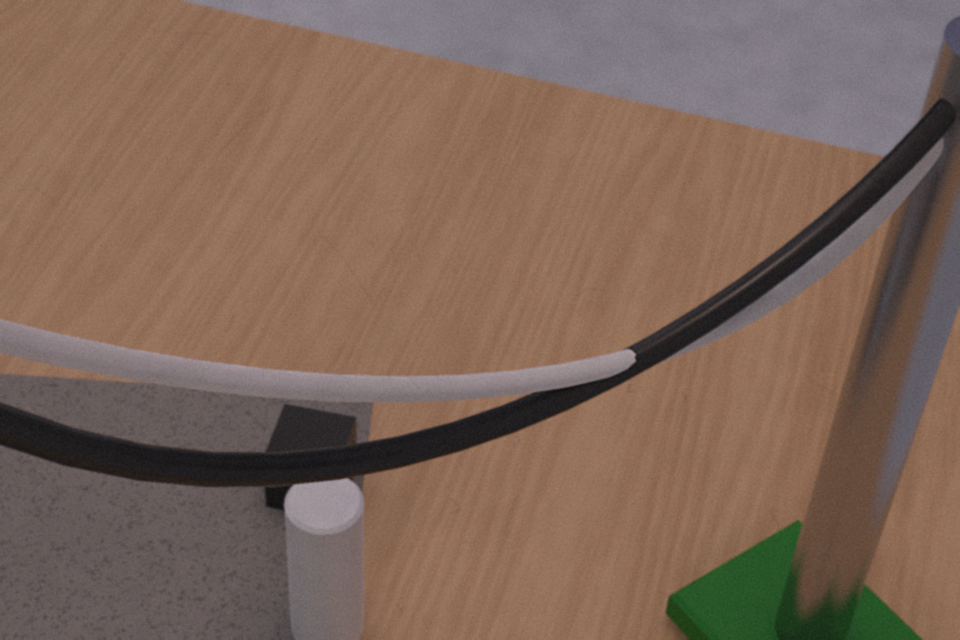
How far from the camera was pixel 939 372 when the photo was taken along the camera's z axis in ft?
2.42

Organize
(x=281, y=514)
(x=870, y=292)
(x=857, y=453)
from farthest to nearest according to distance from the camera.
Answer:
(x=281, y=514) > (x=857, y=453) > (x=870, y=292)

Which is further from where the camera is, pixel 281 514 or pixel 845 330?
pixel 845 330

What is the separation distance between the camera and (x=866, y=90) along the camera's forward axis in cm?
197.8

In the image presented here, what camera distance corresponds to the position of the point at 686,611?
62.2 centimetres

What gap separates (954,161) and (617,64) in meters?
1.56

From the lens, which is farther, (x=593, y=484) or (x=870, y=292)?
(x=593, y=484)

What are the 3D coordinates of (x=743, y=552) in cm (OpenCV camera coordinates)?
(10.0, 8.8, 64.2)

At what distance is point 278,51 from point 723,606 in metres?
0.41

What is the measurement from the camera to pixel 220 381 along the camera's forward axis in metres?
0.33

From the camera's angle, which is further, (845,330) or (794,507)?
(845,330)

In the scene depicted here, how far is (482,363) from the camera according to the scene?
72.7 cm

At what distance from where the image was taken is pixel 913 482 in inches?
27.19

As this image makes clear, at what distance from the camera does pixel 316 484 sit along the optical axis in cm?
57.9

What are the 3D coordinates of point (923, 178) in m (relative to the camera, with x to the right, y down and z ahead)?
(0.120, -0.038, 0.458)

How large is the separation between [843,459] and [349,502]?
0.17 meters

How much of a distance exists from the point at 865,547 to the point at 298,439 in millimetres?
219

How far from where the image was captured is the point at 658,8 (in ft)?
6.82

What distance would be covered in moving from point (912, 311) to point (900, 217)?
30 millimetres

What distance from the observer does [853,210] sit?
17.32 inches

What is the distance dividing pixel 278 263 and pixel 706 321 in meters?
0.37

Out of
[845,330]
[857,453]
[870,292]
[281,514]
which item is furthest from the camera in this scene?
[845,330]

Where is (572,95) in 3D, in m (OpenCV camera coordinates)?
(0.047, -0.115, 0.866)
